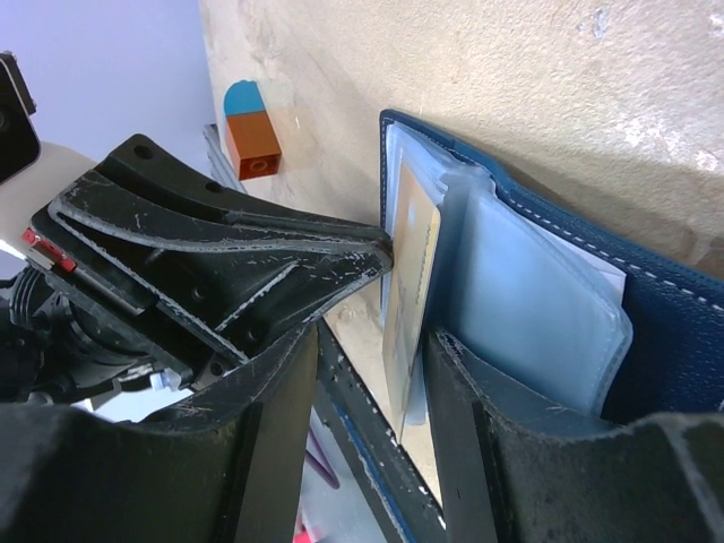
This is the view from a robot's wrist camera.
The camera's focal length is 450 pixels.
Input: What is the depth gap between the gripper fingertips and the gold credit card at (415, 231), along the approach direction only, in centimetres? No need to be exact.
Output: 2 centimetres forward.
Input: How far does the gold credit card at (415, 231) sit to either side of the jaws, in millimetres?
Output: Roughly 15 millimetres right for the gold credit card at (415, 231).
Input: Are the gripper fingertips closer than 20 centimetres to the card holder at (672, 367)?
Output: Yes
